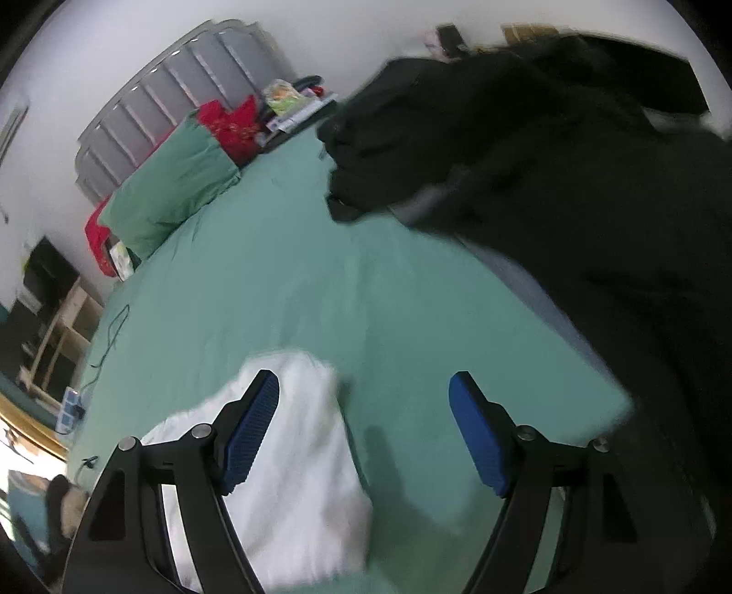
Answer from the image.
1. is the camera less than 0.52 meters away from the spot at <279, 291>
Yes
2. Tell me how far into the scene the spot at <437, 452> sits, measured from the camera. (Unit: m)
0.151 meters
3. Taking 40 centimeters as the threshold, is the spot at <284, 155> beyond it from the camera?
Yes
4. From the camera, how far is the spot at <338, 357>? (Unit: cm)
22.7 centimeters
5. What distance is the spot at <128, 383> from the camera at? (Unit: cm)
39.5 centimeters
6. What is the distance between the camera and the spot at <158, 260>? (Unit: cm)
79.1 centimeters
